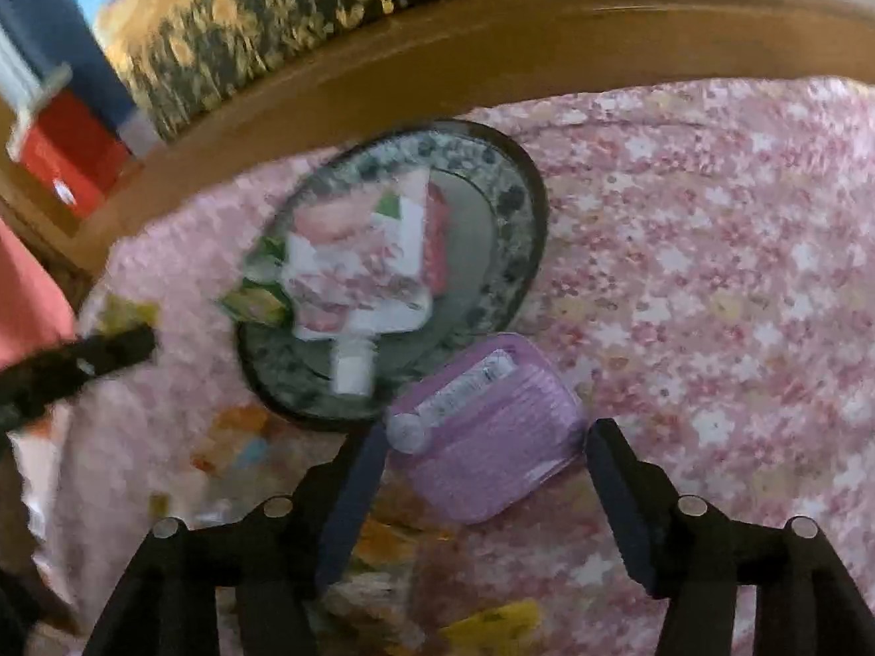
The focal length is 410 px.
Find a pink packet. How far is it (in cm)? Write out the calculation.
Location: (488, 427)
Edges: (440, 371), (531, 491)
Apparent size = sqrt((531 - 440)**2 + (491 - 371)**2) = 151 px
True size ~ 4.6 cm
Distance = focal length * true size / apparent size = 410 * 4.6 / 151 = 12.5 cm
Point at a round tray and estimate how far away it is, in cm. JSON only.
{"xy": [488, 179], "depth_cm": 19.4}
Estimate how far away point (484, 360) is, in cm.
12.1
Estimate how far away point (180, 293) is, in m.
0.260
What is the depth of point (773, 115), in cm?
14.6
